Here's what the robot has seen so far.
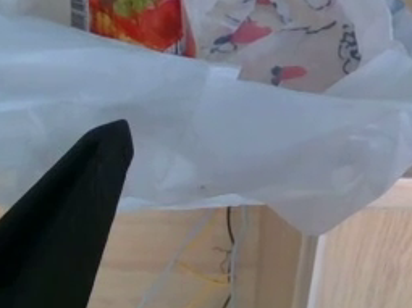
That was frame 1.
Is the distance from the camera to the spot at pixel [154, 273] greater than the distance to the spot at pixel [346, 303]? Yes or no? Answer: Yes
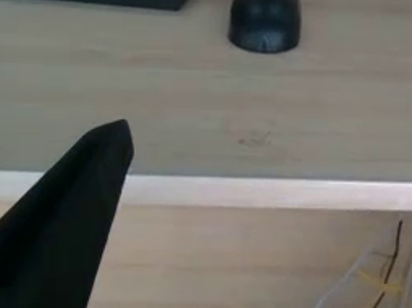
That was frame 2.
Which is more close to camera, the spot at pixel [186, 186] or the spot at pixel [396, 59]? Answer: The spot at pixel [186, 186]
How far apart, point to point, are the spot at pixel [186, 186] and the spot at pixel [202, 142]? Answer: 3.1 centimeters
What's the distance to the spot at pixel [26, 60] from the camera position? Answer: 36.4 centimeters
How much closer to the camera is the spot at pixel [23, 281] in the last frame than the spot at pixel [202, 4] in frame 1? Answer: 29.5 centimeters
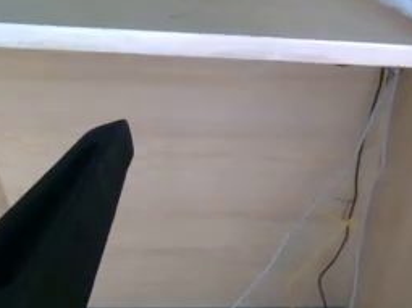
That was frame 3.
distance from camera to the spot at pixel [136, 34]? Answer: 37.9 centimeters
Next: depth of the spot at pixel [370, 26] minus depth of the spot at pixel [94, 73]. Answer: -52.1 centimeters
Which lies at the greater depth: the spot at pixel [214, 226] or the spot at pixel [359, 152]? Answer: The spot at pixel [214, 226]
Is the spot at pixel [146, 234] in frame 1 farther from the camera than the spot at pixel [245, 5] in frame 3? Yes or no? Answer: Yes
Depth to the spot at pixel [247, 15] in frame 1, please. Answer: 39.4 centimeters
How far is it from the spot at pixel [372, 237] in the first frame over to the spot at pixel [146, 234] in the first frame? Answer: 68.1 centimeters
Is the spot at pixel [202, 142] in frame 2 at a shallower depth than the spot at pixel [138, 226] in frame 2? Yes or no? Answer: Yes
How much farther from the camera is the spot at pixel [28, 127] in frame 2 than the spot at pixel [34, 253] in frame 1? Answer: 21.5 centimeters
